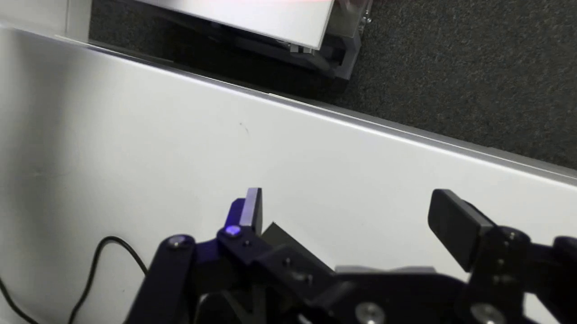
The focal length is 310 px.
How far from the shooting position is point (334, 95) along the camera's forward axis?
4.288ft

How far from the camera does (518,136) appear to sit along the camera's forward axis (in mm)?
1158

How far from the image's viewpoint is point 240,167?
0.429 metres

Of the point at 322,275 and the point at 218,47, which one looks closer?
the point at 322,275

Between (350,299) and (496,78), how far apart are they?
1.364 m

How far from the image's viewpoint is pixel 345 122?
1.256 ft

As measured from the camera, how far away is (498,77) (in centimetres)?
114.3

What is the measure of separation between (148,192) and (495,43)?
4.176 feet

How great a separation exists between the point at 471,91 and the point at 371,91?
36.5 centimetres

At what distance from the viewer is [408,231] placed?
1.248 ft

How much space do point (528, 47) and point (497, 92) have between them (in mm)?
176

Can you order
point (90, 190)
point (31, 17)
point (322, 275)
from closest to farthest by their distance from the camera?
point (322, 275) → point (90, 190) → point (31, 17)

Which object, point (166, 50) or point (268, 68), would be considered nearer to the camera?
point (268, 68)

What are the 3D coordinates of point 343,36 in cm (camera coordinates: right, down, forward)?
(18.6, -38.8, 95.7)

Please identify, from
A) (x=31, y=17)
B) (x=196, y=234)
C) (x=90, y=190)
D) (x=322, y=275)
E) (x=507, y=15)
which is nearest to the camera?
(x=322, y=275)

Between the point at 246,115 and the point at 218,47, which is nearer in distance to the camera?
the point at 246,115

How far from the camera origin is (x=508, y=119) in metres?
1.158

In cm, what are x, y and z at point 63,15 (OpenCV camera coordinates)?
(-106.5, -70.7, 149.1)

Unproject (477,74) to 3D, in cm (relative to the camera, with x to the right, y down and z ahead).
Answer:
(72.6, -32.6, 115.9)

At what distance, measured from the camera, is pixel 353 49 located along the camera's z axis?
1.146 m

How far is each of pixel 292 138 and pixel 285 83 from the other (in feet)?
3.291

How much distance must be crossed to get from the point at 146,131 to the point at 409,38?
110.2cm

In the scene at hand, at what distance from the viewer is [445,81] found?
46.84 inches
